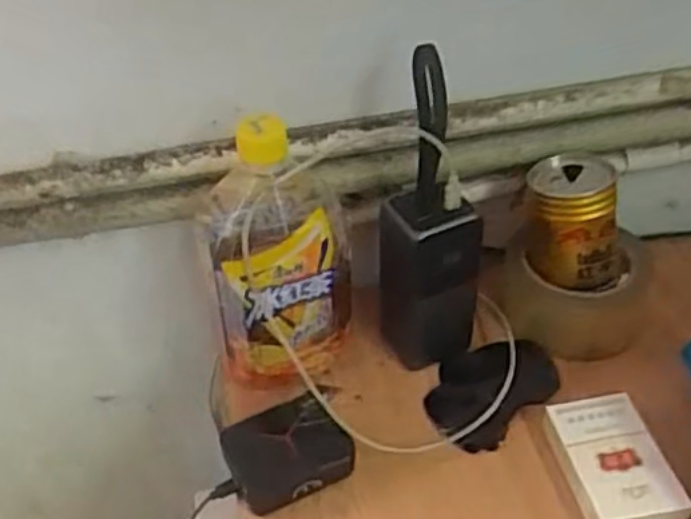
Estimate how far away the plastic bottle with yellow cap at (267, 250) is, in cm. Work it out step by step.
Opposite edges: (263, 114), (313, 374)
Real span ≈ 17.8 cm
Span in pixels = √((313 - 263)² + (374 - 114)²) = 265 px
Focal length ≈ 830 px
Distance = focal length × real span / span in pixels = 830 × 17.8 / 265 = 55.8 cm
